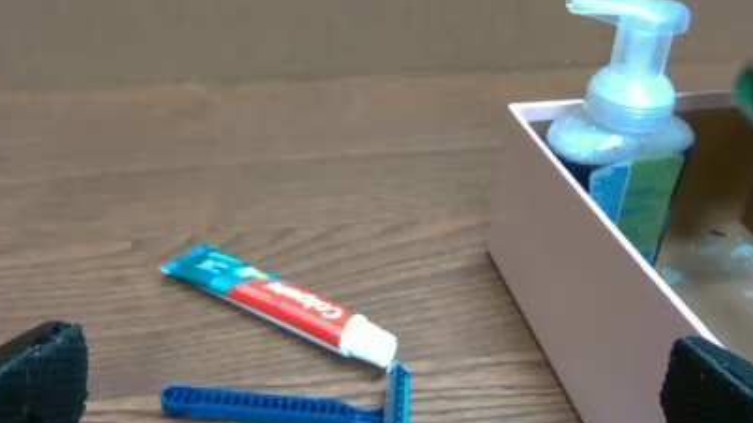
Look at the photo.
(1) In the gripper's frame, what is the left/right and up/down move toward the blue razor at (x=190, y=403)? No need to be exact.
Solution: 8 centimetres left, then 15 centimetres down.
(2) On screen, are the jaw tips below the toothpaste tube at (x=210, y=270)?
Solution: Yep.
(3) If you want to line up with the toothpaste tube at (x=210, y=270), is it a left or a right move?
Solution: Left.
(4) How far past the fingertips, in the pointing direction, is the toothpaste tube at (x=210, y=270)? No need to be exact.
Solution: About 21 centimetres.
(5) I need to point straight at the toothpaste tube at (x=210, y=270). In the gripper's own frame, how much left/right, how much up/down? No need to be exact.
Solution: 9 centimetres left, then 15 centimetres down.
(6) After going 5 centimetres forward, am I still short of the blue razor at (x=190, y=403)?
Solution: Yep.
